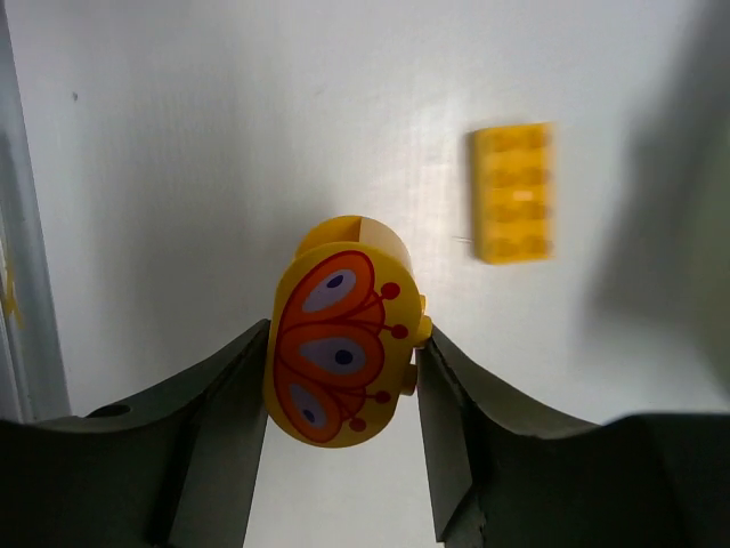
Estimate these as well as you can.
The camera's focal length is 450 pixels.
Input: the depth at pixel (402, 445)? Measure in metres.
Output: Around 0.250 m.
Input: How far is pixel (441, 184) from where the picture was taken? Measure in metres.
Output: Around 0.221 m.
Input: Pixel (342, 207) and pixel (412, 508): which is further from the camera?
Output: Pixel (412, 508).
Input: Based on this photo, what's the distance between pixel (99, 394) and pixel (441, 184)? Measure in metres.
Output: Around 0.205 m.
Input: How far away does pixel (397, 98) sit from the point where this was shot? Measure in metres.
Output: Around 0.211 m.
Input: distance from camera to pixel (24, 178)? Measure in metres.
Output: Around 0.208 m.
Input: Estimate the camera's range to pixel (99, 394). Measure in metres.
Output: Around 0.229 m.
